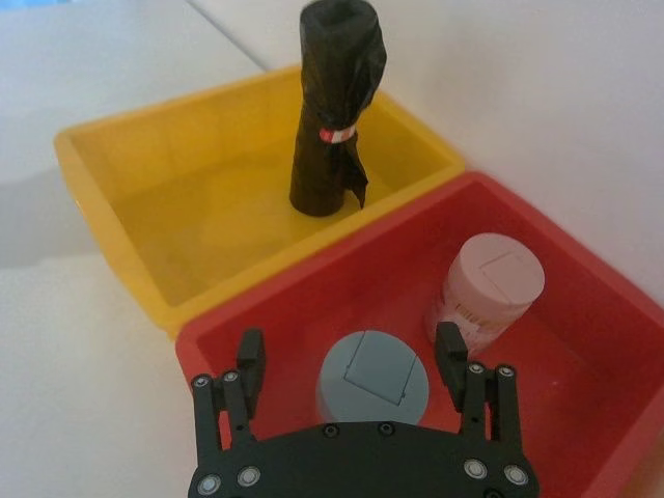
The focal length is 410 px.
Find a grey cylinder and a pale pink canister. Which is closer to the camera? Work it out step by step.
Grey cylinder: pixel (372, 375), depth ≈ 17.9 cm
Pale pink canister: pixel (487, 285), depth ≈ 21.9 cm
Depths: 17.9 < 21.9
Closer: grey cylinder
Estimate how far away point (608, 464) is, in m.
0.182
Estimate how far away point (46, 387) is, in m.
0.243
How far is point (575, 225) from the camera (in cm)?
26.6
